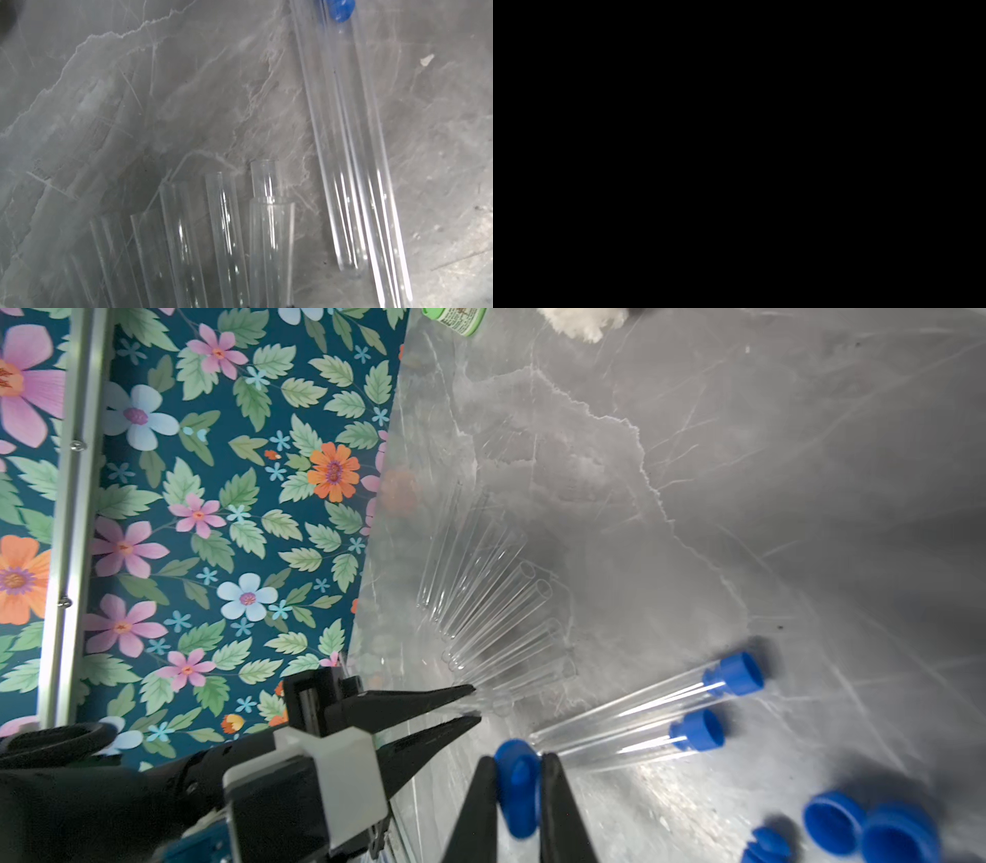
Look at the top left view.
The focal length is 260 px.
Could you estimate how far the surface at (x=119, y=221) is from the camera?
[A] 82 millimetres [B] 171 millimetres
B
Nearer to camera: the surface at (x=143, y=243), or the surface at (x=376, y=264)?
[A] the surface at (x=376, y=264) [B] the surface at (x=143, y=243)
A
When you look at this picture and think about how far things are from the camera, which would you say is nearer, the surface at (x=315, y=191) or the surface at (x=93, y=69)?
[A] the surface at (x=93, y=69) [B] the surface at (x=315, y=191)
B
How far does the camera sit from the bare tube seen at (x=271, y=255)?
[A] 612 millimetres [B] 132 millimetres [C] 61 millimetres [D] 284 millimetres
B
